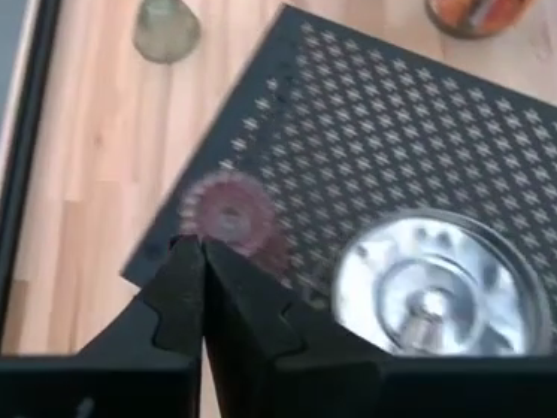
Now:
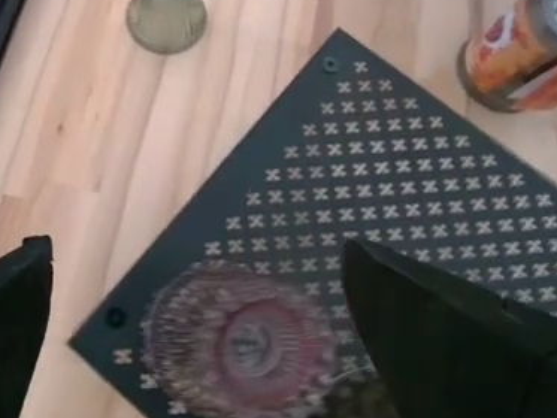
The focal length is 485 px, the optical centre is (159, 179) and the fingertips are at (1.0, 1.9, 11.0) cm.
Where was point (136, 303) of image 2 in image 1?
[164, 237]
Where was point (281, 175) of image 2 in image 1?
[257, 122]
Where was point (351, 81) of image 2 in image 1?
[303, 41]
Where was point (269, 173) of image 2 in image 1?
[246, 122]
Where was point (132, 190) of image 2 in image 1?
[164, 176]
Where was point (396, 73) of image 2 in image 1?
[343, 28]
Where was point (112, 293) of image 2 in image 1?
[147, 233]
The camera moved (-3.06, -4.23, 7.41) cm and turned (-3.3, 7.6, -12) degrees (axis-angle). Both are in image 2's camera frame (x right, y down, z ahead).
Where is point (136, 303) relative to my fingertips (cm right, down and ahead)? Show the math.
Same point in image 1: (164, 237)
Lens distortion: small
Corrected for the turn = (164, 237) rotated by (3.3, -7.6, 12) degrees = (91, 202)
Parallax in y = 202 − 303 = -101 px
Pixels from centre = 202 − 179 = 23 px
Depth = (focal length × move down − pixels from centre × move ahead) / parallax = (485 × (-4.23) − 23 × 7.41) / (-101) = (-2051.55 − 170.43) / (-101) = -2221.98 / (-101) = 22.0 cm
Right of the camera = (x − centre x) × depth / focal length = (136 − 159) × 22.0 / 485 = -1.0 cm
Down from the camera = (y − centre y) × depth / focal length = (303 − 179) × 22.0 / 485 = 5.6 cm
Offset = (right, down, depth) − fingertips = (-1.0, 5.6, 22.0) − (1.0, 1.9, 11.0) = (-2.0, 3.7, 11.0) cm
Would the fingertips close on that exact spot? no
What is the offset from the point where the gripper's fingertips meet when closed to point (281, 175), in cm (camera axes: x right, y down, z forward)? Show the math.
Same point in image 1: (257, 122)
Lens distortion: small
Corrected for the turn = (257, 122) rotated by (3.3, -7.6, 12) degrees = (205, 110)
Parallax in x = 205 − 281 = -76 px
Pixels from centre = 205 − 159 = 46 px
Depth = (focal length × move right − pixels from centre × move ahead) / parallax = (485 × (-3.06) − 46 × 7.41) / (-76) = (-1484.1 − 340.86) / (-76) = -1824.96 / (-76) = 24.0 cm
Right of the camera = (x − centre x) × depth / focal length = (281 − 159) × 24.0 / 485 = 6.0 cm
Down from the camera = (y − centre y) × depth / focal length = (175 − 179) × 24.0 / 485 = -0.2 cm
Offset = (right, down, depth) − fingertips = (6.0, -0.2, 24.0) − (1.0, 1.9, 11.0) = (5.0, -2.1, 13.0) cm
Would the fingertips close on that exact spot? no
